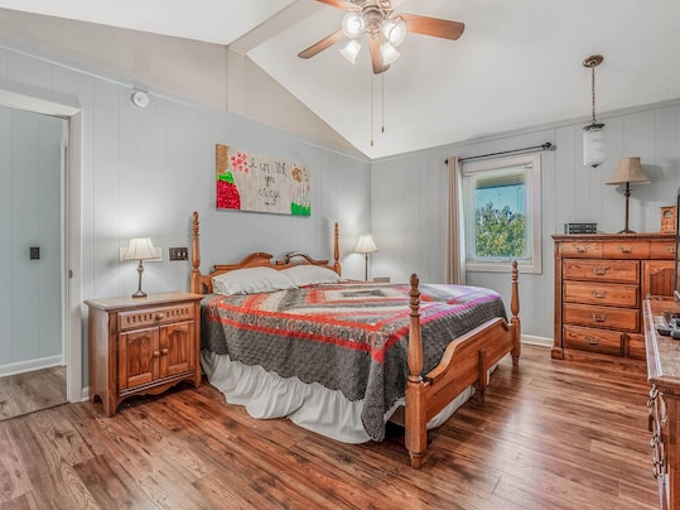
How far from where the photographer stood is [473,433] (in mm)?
2177

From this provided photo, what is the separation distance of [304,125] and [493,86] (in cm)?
223

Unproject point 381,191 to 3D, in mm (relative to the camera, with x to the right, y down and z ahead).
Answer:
(648, -991, 5533)

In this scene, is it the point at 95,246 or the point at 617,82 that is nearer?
the point at 95,246

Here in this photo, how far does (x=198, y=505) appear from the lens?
159 cm

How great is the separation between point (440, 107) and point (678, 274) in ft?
9.52

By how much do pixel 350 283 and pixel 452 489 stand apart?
8.46 feet

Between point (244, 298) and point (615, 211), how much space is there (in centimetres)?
382

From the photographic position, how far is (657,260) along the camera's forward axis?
3.11 meters

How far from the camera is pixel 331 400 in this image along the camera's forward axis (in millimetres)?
2193

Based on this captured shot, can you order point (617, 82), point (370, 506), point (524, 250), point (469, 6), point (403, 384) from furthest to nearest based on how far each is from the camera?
point (524, 250) → point (617, 82) → point (469, 6) → point (403, 384) → point (370, 506)

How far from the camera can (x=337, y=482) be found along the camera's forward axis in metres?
1.73

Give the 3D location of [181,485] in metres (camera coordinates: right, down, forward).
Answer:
(-0.77, 1.12, 1.72)

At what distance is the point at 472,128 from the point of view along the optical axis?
4.36m

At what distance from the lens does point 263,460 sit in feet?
6.31

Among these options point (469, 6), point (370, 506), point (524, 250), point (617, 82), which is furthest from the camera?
point (524, 250)

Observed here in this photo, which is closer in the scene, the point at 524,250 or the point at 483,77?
the point at 483,77

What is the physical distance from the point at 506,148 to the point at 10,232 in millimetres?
5295

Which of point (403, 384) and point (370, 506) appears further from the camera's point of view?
point (403, 384)

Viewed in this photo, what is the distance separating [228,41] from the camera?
3505 mm

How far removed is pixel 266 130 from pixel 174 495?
3.54 metres

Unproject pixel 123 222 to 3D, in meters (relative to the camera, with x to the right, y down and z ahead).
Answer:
(-1.80, -0.27, 2.95)

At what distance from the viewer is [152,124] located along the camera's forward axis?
3.15 metres
